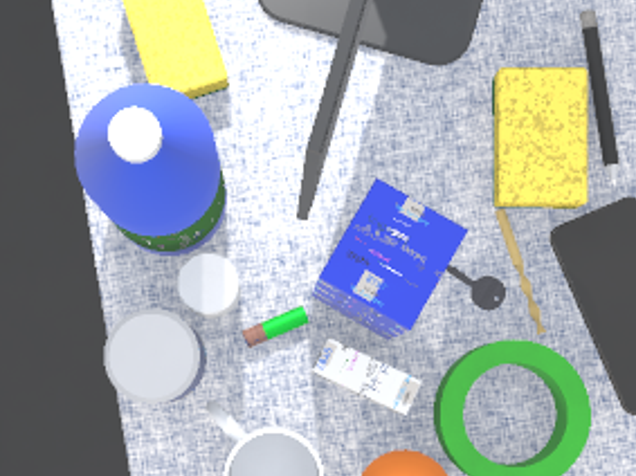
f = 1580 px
<question>Work out how far the phone located at 632,306 is from the spot at 459,290. I need it in meters. Just the number.</question>
<answer>0.13</answer>
<question>i need the depth for the battery located at 275,326
I need it in meters. Just the number.</question>
<answer>1.19</answer>
<question>I need to know: is the mug located at 270,472 over 3 m from the camera? (Y/N)</question>
<answer>N</answer>
<question>Depth estimate for the phone located at 632,306, please. I need it in meters. Just the number.</question>
<answer>1.21</answer>
<question>Please compare the spot at 601,50 and the spot at 59,288 and say which is nearer to the camera.</question>
<answer>spot at 601,50</answer>
<question>Distance between the cylinder located at 210,286 and the mug located at 270,472 please
I need it in meters. Just the number.</question>
<answer>0.16</answer>
<question>is the cylinder located at 210,286 closer than 0.9 m to the camera
(Y/N)</question>
<answer>N</answer>
